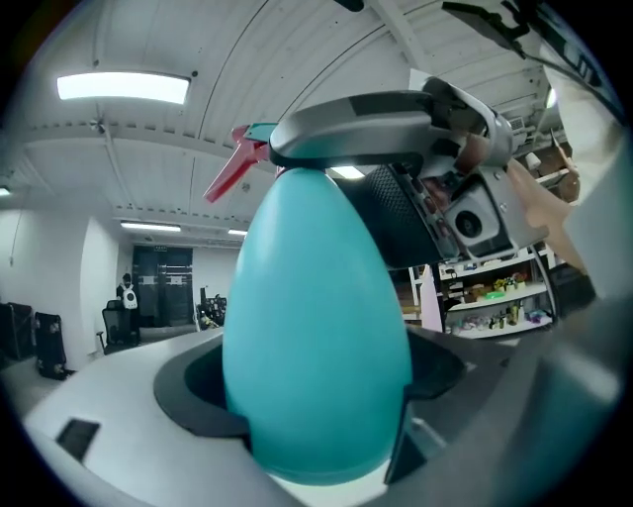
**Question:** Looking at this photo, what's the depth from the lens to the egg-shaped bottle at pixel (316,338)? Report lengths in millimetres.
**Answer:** 50 millimetres

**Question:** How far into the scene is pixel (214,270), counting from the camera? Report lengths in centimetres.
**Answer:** 398.0 centimetres

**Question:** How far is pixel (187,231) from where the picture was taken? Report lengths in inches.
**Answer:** 120.6 inches

